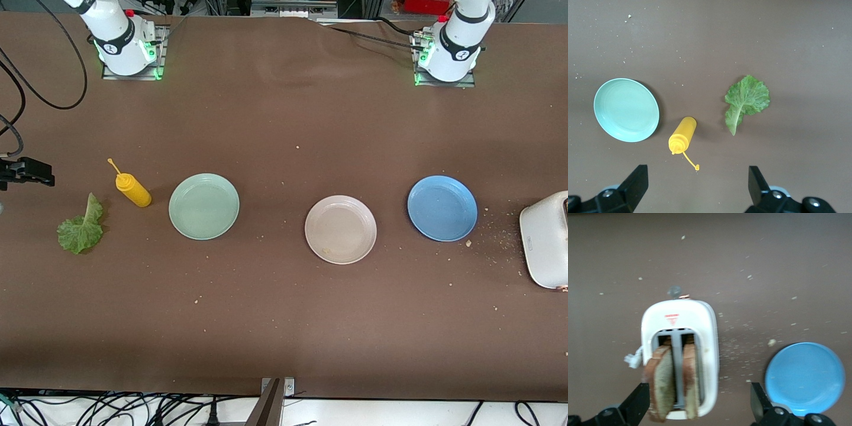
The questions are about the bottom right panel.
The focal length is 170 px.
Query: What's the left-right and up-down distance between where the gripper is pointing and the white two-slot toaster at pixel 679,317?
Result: Left by 0.046 meters; up by 0.057 meters
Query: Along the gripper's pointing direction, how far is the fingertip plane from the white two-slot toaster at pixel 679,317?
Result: Around 0.139 meters
